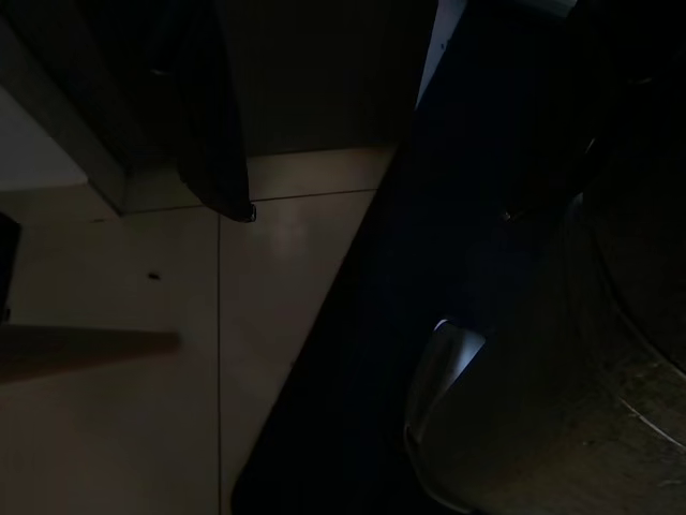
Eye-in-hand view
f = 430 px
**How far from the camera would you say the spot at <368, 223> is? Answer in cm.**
69.6 cm

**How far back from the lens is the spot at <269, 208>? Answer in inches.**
27.9 in

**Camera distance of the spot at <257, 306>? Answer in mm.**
636 mm

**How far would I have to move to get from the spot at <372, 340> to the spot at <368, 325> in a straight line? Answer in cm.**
2.3 cm

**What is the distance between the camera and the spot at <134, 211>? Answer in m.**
0.696 m

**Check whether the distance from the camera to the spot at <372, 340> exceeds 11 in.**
yes

